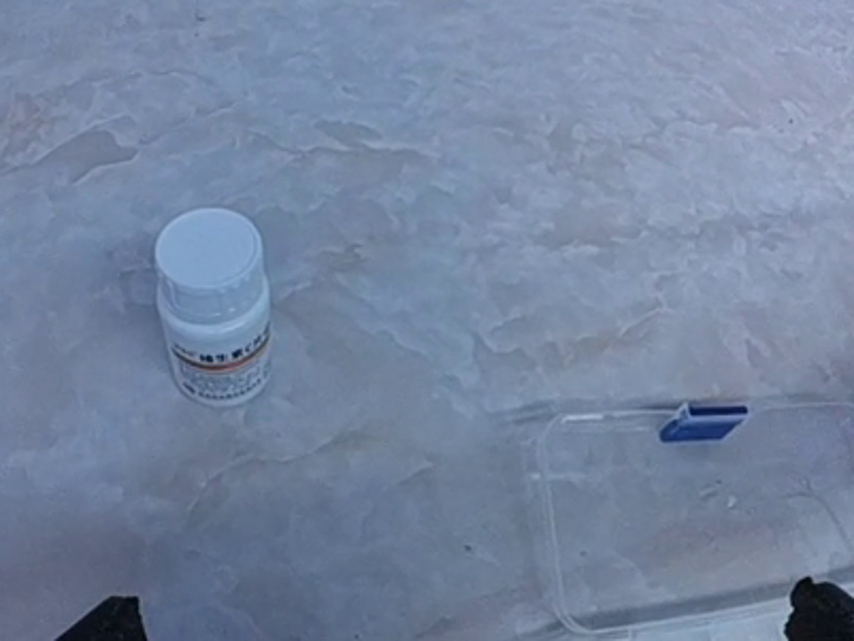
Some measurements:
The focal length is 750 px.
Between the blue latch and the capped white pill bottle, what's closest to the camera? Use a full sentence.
Of the capped white pill bottle and the blue latch, the one nearer the lens is the capped white pill bottle.
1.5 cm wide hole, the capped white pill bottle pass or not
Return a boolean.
false
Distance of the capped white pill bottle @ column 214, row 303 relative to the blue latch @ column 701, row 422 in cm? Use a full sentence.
The segment joining the blue latch and the capped white pill bottle has a length of 15.8 cm.
